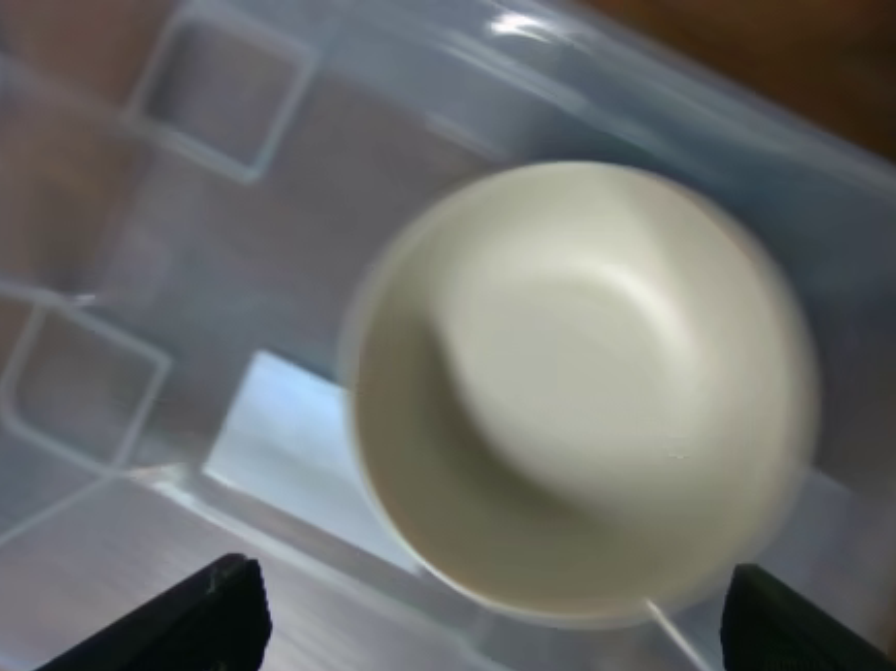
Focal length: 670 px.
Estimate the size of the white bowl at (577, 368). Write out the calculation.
Physical span ≈ 17.5 cm
Edge pixels: (370, 486), (791, 295)
Apparent span = √((791 - 370)² + (486 - 295)²) = 462 px
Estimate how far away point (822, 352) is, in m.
0.348
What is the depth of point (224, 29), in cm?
35.0
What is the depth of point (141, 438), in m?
0.359
